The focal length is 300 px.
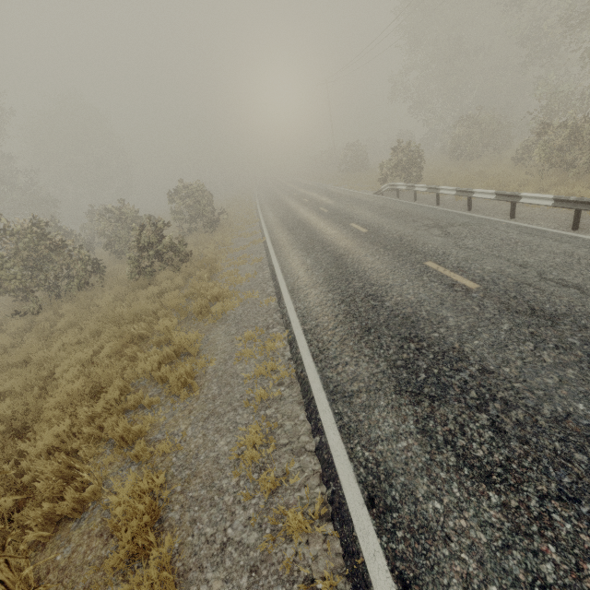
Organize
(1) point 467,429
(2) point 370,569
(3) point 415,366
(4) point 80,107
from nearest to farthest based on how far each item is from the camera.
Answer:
(2) point 370,569 < (1) point 467,429 < (3) point 415,366 < (4) point 80,107

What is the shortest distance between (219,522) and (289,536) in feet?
2.70

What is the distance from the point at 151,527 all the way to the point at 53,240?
487 inches

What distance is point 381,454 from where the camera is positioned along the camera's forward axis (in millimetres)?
3316

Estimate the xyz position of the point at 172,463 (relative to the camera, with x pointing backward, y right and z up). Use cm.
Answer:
(-407, -168, -232)

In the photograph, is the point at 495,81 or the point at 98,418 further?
the point at 495,81

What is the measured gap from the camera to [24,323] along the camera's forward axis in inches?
428

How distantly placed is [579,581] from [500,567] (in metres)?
0.48

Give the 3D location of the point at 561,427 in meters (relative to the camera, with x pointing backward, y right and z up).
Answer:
(-3.06, 2.77, -1.37)

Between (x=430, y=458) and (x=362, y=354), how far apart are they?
195 cm

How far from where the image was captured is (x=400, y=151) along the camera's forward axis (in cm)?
1714

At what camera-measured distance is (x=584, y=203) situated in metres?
7.27

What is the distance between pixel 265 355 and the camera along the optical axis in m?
5.87

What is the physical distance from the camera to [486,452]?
3.04m

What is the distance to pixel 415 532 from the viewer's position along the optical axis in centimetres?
261

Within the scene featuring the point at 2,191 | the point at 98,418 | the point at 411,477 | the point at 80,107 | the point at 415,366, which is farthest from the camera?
the point at 80,107

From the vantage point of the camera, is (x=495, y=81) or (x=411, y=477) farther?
(x=495, y=81)

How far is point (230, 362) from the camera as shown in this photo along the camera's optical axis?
5922 millimetres

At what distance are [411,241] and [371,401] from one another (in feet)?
21.1

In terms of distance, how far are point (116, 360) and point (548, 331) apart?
8.39m

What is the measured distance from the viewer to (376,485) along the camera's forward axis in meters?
3.05

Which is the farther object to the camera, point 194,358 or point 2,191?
point 2,191
